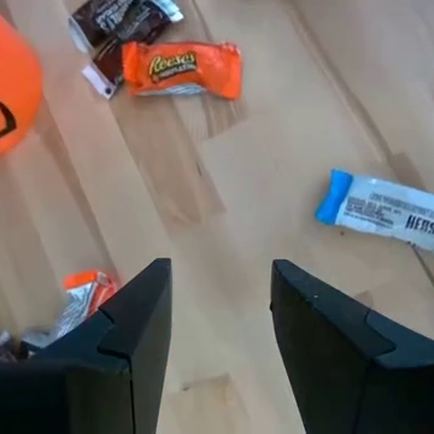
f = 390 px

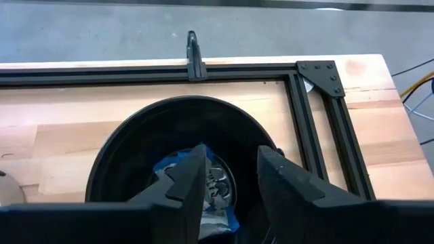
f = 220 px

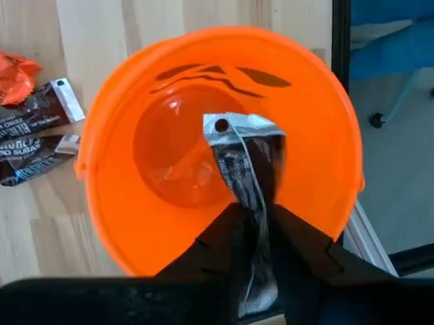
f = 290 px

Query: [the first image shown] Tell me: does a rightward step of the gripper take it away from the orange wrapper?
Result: yes
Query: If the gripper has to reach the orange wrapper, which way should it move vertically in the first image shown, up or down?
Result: up
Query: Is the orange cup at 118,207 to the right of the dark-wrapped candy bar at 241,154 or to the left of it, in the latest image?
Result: left
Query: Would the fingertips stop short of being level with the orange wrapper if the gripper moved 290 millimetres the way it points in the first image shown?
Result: no
